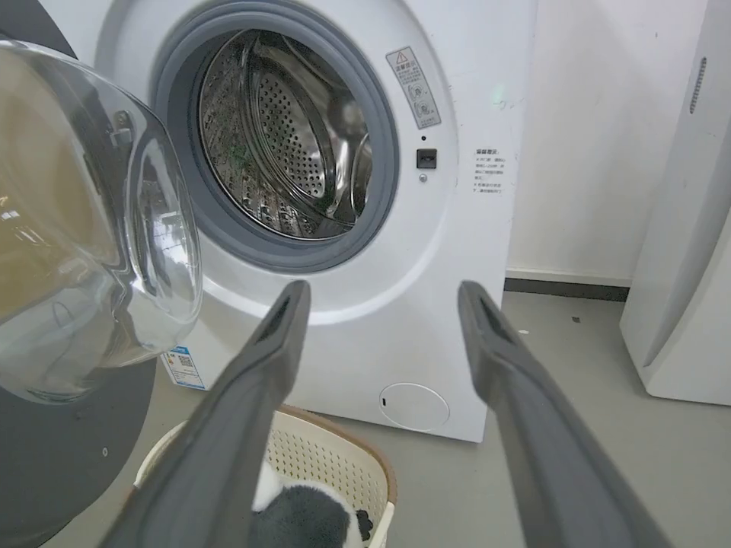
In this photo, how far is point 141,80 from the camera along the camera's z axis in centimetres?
46.5

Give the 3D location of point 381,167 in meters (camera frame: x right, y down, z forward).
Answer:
(0.018, -0.122, 0.426)

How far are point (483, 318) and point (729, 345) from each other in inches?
28.53

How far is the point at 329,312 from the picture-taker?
1.823 ft

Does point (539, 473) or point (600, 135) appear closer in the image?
point (539, 473)

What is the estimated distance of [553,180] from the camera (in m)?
0.83

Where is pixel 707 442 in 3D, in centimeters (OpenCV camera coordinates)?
(56.8, 28.1, 58.3)

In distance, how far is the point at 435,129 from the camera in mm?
391

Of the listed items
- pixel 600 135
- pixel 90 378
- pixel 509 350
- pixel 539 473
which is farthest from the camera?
pixel 600 135

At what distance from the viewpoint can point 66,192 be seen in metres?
0.24

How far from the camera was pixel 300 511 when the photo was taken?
432mm

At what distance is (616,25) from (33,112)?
34.52 inches

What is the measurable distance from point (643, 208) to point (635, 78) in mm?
273

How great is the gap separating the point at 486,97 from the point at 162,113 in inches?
15.54

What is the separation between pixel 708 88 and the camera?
0.49 meters

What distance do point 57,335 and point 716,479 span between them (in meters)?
0.83

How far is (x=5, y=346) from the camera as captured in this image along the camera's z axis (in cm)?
22.4

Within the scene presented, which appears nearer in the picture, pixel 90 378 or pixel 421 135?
pixel 90 378

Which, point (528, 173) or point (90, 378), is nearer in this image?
point (90, 378)

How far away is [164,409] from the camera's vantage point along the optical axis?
74.3cm

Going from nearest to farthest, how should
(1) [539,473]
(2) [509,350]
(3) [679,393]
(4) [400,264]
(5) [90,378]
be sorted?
(1) [539,473] → (2) [509,350] → (5) [90,378] → (4) [400,264] → (3) [679,393]

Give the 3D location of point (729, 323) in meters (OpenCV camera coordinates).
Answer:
(0.556, 0.077, 0.537)

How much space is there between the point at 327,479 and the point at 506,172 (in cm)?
45.9
